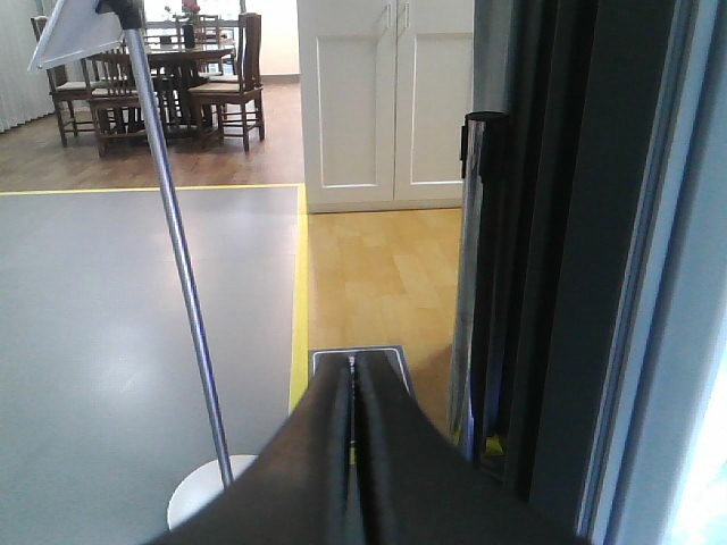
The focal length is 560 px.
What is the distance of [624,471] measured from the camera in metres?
0.35

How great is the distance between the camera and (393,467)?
75 millimetres

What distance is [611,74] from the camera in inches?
10.95

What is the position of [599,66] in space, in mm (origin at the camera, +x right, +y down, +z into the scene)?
(124, -91, 281)

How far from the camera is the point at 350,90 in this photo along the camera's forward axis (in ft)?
9.27

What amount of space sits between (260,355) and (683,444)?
5.226 feet

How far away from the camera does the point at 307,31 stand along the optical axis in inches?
105.98

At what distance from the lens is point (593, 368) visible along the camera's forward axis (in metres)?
0.33

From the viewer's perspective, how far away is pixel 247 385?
66.33 inches

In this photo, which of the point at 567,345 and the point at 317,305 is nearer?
the point at 567,345

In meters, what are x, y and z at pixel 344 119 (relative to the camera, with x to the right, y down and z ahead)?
(-0.027, -0.668, 2.889)

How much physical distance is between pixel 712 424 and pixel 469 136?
0.64m

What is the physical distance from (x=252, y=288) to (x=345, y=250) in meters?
0.53

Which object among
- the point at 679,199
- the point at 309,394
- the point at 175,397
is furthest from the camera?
the point at 175,397

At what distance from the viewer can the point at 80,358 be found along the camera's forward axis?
186.0 cm

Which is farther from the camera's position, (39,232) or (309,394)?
(39,232)

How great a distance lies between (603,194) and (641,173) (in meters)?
0.02

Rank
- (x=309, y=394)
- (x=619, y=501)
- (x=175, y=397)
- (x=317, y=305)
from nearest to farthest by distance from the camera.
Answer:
1. (x=309, y=394)
2. (x=619, y=501)
3. (x=175, y=397)
4. (x=317, y=305)

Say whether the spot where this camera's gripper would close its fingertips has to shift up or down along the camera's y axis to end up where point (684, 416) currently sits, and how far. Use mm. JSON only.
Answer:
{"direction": "down", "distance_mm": 63}

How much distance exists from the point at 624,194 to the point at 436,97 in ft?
8.87

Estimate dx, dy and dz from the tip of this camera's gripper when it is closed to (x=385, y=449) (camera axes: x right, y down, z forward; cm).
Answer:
(0.5, -0.2, -4.1)

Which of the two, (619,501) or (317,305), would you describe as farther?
(317,305)

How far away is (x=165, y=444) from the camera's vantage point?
1474 mm

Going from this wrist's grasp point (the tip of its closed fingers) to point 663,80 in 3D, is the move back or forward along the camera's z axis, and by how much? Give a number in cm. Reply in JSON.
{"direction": "forward", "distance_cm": 14.3}

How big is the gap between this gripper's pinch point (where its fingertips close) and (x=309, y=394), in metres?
0.03

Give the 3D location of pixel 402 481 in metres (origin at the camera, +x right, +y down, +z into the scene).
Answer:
(0.007, 0.029, 0.071)

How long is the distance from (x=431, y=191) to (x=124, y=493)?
2179mm
